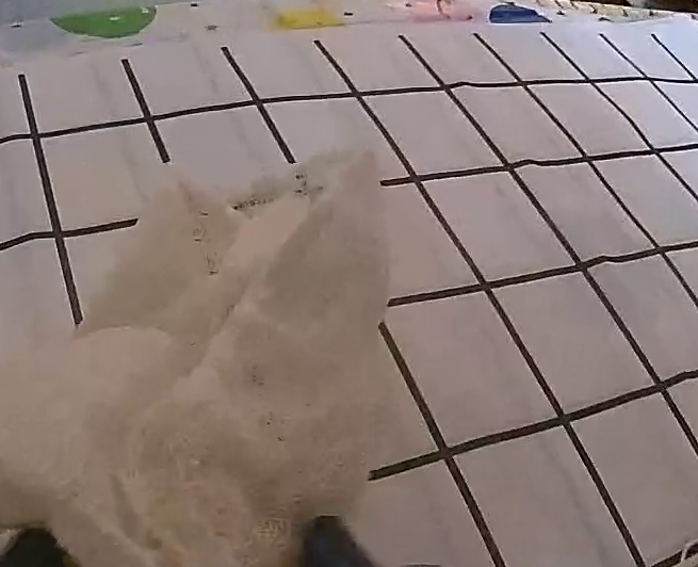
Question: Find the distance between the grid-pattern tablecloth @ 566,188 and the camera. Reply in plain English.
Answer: Depth: 27.5 centimetres.

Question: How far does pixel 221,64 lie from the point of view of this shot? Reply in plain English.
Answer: About 28.6 centimetres.

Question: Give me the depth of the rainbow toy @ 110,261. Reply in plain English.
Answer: I can't tell, because I don't see any rainbow toy.

